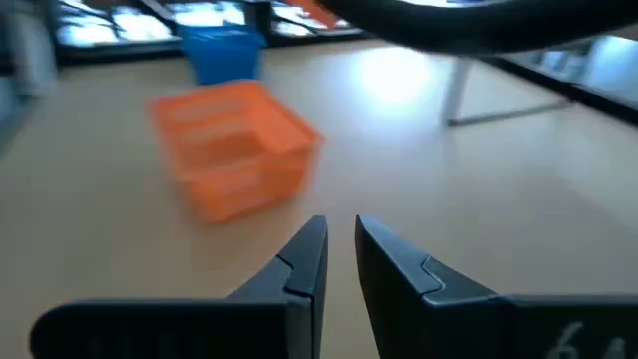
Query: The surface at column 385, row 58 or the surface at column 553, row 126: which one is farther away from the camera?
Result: surface at column 385, row 58
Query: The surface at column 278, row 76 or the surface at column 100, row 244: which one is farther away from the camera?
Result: surface at column 278, row 76
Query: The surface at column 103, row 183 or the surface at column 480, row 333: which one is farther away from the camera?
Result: surface at column 103, row 183
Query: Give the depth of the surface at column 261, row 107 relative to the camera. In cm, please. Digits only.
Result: 34
